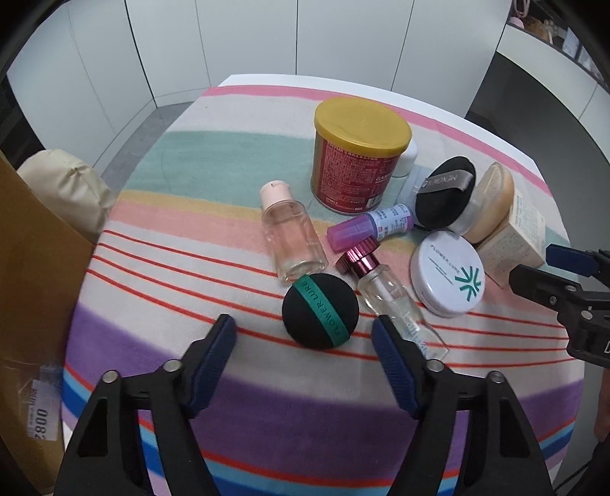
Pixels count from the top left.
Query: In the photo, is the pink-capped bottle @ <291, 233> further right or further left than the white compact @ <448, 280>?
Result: left
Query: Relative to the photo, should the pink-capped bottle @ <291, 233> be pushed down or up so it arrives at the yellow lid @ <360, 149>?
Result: up
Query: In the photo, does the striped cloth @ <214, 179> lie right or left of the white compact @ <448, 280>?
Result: left
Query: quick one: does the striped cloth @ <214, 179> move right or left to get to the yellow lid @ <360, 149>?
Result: right
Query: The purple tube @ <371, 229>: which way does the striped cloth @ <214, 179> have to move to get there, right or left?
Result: right
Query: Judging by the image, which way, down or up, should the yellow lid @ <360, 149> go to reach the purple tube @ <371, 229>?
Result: down
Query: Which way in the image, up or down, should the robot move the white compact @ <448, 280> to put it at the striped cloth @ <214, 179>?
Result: up
